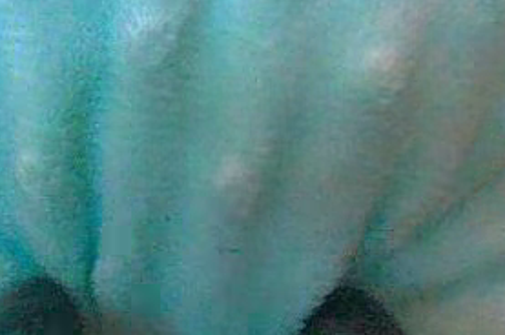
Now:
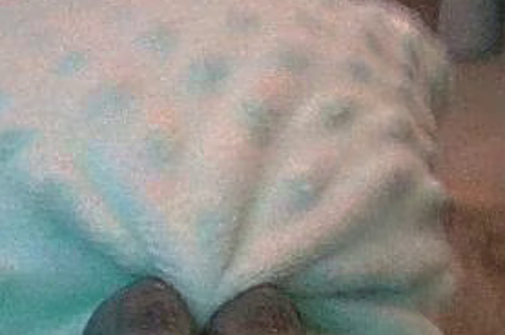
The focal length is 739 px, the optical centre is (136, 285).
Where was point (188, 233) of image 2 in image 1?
moved
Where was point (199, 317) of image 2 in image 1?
moved
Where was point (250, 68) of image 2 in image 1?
out of view
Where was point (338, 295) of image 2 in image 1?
moved
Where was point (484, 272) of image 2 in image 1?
out of view
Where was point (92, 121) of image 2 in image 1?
out of view
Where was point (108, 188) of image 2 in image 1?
moved
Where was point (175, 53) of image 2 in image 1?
out of view
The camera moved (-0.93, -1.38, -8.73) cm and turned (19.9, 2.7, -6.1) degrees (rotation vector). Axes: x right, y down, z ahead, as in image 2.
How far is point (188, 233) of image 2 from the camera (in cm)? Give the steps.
Same point in image 1: it moved, so can't triangulate
Estimated depth ≈ 10.4 cm
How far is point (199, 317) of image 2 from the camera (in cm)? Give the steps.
Same point in image 1: it moved, so can't triangulate
Estimated depth ≈ 9.7 cm
